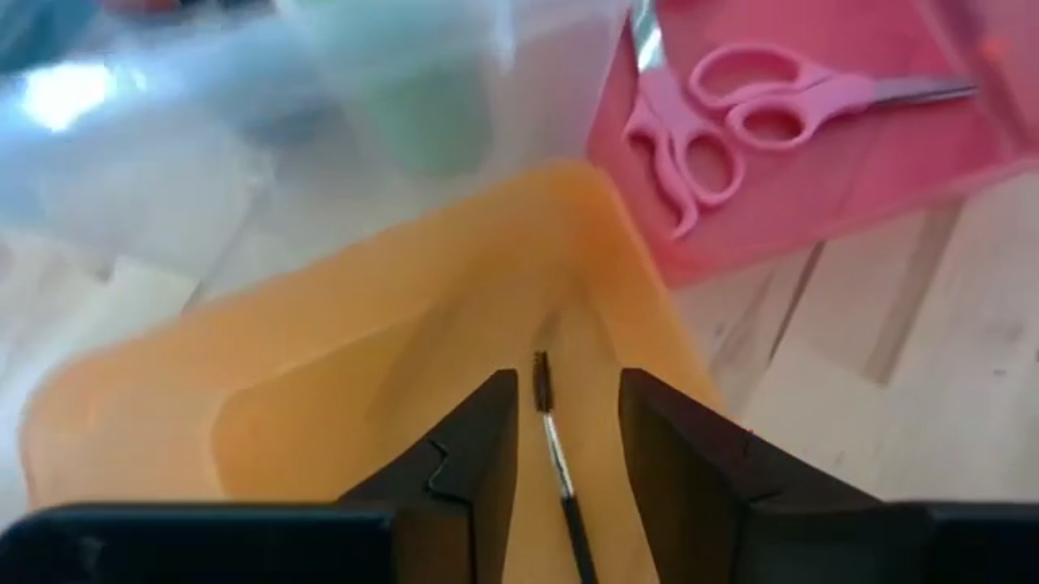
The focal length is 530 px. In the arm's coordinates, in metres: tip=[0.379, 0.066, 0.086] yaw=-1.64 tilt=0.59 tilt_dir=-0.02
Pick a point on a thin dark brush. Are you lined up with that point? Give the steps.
Thin dark brush: pixel (554, 451)
Where the gripper would land: (561, 407)
Error right in the picture ≈ -0.003 m
Error up in the picture ≈ -0.017 m
Picture right, in the arm's axes = (cos(yaw), sin(yaw)) = (cos(-1.64), sin(-1.64)) = (-0.069, -0.998)
Picture up, in the arm's axes = (-sin(yaw), cos(yaw)) = (0.998, -0.069)
Move = error right × picture right + error up × picture up = -0.003 × (-0.069, -0.998) + (-0.017) × (0.998, -0.069) = (-0.017, 0.004) m
New position = tip + move = (0.379, 0.066) + (-0.017, 0.004) = (0.362, 0.070) m
Length of the move = √((-0.017)² + 0.004²) = 0.017 m
Lined up (within 0.02 m)? 0.017 < 0.02, so yes
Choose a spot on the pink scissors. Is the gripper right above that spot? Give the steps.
Pink scissors: pixel (776, 111)
Where the gripper would land: (561, 407)
Error right in the picture ≈ 0.095 m
Error up in the picture ≈ 0.122 m
Picture right, in the arm's axes = (cos(yaw), sin(yaw)) = (cos(-1.64), sin(-1.64)) = (-0.069, -0.998)
Picture up, in the arm's axes = (-sin(yaw), cos(yaw)) = (0.998, -0.069)
Move = error right × picture right + error up × picture up = 0.095 × (-0.069, -0.998) + 0.122 × (0.998, -0.069) = (0.115, -0.103) m
New position = tip + move = (0.379, 0.066) + (0.115, -0.103) = (0.494, -0.037) m
Length of the move = √(0.115² + (-0.103)²) = 0.154 m
Lined up (within 0.02 m)? 0.154 ≥ 0.02, so no
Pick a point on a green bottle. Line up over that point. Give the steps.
Green bottle: pixel (413, 98)
Where the gripper would land: (561, 407)
Error right in the picture ≈ -0.066 m
Error up in the picture ≈ 0.141 m
Picture right, in the arm's axes = (cos(yaw), sin(yaw)) = (cos(-1.64), sin(-1.64)) = (-0.069, -0.998)
Picture up, in the arm's axes = (-sin(yaw), cos(yaw)) = (0.998, -0.069)
Move = error right × picture right + error up × picture up = -0.066 × (-0.069, -0.998) + 0.141 × (0.998, -0.069) = (0.145, 0.056) m
New position = tip + move = (0.379, 0.066) + (0.145, 0.056) = (0.524, 0.122) m
Length of the move = √(0.145² + 0.056²) = 0.155 m
Lined up already (within 0.02 m)? 0.155 ≥ 0.02, so no
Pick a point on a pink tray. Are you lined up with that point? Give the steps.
Pink tray: pixel (909, 146)
Where the gripper would land: (561, 407)
Error right in the picture ≈ 0.152 m
Error up in the picture ≈ 0.108 m
Picture right, in the arm's axes = (cos(yaw), sin(yaw)) = (cos(-1.64), sin(-1.64)) = (-0.069, -0.998)
Picture up, in the arm's axes = (-sin(yaw), cos(yaw)) = (0.998, -0.069)
Move = error right × picture right + error up × picture up = 0.152 × (-0.069, -0.998) + 0.108 × (0.998, -0.069) = (0.097, -0.159) m
New position = tip + move = (0.379, 0.066) + (0.097, -0.159) = (0.476, -0.093) m
Length of the move = √(0.097² + (-0.159)²) = 0.186 m
Lined up (within 0.02 m)? 0.186 ≥ 0.02, so no
